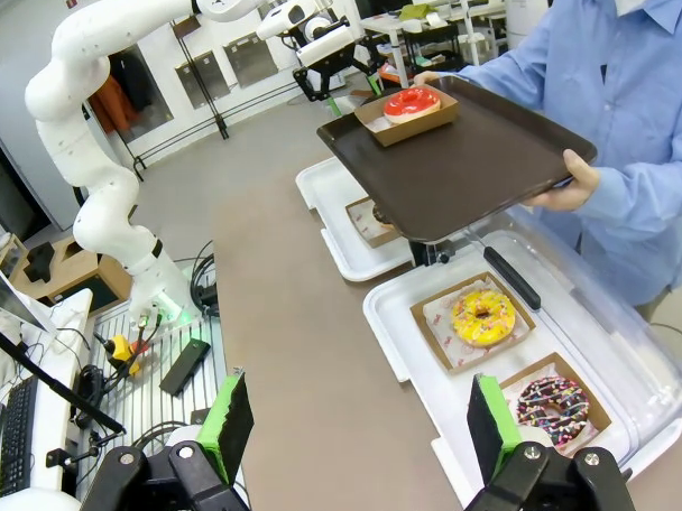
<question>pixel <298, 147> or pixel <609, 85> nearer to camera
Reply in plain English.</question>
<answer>Pixel <609, 85> is closer to the camera.</answer>
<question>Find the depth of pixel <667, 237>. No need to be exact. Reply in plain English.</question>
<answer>Pixel <667, 237> sits about 0.47 m away.</answer>
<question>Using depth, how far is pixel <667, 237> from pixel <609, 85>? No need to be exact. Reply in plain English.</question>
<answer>0.24 m</answer>
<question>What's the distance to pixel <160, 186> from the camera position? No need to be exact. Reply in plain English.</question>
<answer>Roughly 3.56 m from the viewpoint.</answer>
